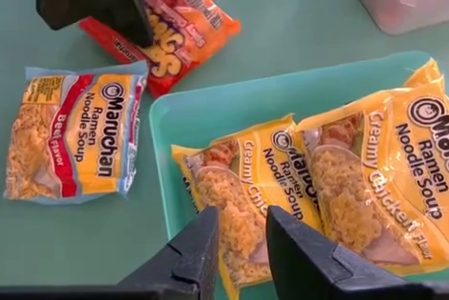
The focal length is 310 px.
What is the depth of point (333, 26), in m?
0.37
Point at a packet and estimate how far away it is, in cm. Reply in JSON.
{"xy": [72, 149], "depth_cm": 27.9}
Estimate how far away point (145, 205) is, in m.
0.29
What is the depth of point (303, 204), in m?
0.26
